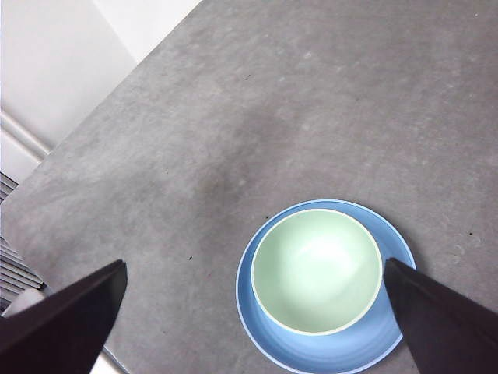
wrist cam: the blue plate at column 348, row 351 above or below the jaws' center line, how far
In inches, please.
Down 8.4 inches.
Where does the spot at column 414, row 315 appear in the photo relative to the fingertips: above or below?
Below.
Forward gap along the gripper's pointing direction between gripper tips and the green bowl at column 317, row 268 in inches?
9.9 inches.
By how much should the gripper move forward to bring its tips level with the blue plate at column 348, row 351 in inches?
6.6 inches.
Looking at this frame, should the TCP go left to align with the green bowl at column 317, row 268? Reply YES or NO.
NO.
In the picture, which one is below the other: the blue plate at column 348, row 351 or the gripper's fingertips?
The blue plate at column 348, row 351.
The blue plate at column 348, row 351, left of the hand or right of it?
Right.
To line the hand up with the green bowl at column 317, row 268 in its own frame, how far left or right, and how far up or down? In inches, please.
Right 2.9 inches, down 6.7 inches.
